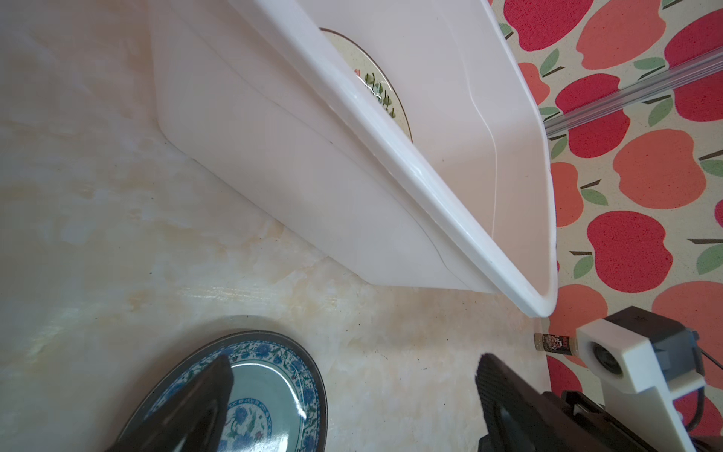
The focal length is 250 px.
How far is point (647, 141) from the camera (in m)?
0.622
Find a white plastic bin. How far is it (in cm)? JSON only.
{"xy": [435, 212], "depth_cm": 12.0}
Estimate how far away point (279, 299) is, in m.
0.237
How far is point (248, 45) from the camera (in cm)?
9.9
